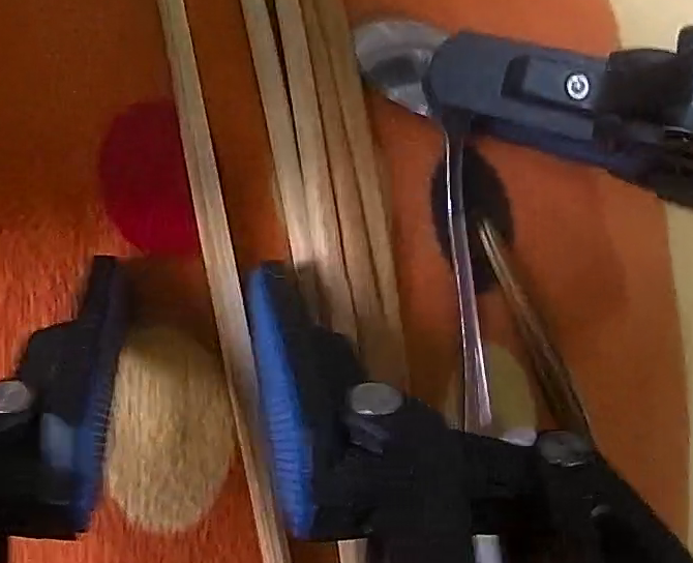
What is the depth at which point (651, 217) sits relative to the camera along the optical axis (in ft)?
0.65

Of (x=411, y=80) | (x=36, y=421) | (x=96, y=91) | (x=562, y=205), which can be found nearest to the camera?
(x=36, y=421)

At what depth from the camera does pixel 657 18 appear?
9.08 inches

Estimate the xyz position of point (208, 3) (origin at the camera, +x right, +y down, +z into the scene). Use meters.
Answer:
(-0.033, -0.068, 0.143)

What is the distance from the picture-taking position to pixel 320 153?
146 millimetres

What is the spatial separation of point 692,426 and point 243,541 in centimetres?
15.3

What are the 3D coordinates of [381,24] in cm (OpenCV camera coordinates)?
(1.1, -6.8, 16.3)

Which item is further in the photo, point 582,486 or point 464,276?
point 464,276

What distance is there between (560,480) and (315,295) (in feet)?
0.25

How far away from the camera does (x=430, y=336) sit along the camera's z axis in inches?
6.00

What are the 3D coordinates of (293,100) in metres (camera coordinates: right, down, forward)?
(-0.012, -0.042, 0.145)

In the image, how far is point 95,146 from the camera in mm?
125

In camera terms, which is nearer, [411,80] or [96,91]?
[96,91]

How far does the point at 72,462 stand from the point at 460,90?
108 millimetres

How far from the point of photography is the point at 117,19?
132 mm

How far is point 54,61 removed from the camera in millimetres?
124

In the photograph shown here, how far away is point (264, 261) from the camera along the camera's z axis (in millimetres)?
124

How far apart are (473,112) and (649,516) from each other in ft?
0.31

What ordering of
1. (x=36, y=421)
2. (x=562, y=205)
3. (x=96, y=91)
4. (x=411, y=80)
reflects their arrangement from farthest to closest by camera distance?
(x=562, y=205)
(x=411, y=80)
(x=96, y=91)
(x=36, y=421)

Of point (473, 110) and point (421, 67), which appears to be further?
point (421, 67)

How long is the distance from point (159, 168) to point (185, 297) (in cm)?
2.9

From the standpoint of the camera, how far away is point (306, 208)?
0.470 ft

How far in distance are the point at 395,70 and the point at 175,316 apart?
8.3cm
